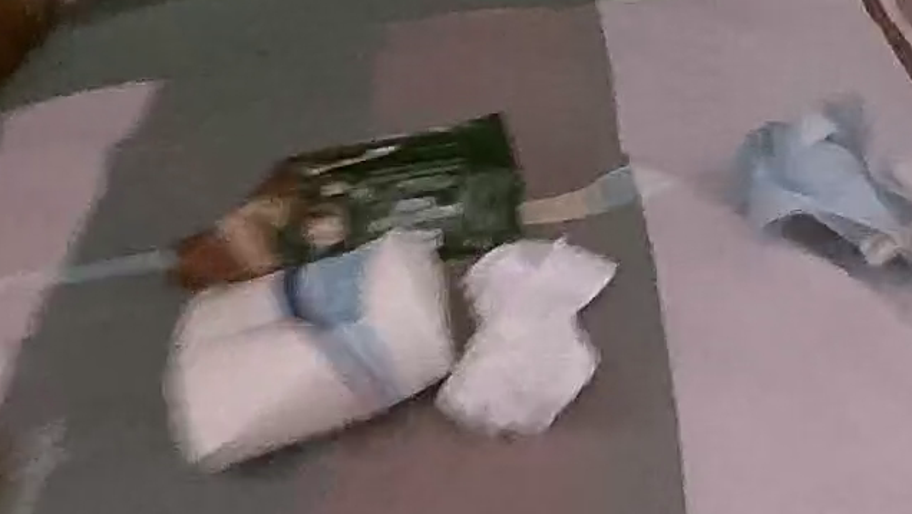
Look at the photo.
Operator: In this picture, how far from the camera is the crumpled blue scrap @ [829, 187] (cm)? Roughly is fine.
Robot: 28 cm
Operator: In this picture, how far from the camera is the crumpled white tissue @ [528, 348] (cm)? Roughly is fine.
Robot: 27 cm
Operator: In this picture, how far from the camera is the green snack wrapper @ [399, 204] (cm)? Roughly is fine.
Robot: 32 cm
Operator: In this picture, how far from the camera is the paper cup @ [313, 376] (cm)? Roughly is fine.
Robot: 26 cm
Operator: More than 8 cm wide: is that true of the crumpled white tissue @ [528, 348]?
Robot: no
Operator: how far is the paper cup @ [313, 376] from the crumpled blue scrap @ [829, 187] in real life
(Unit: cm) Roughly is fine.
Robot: 18 cm
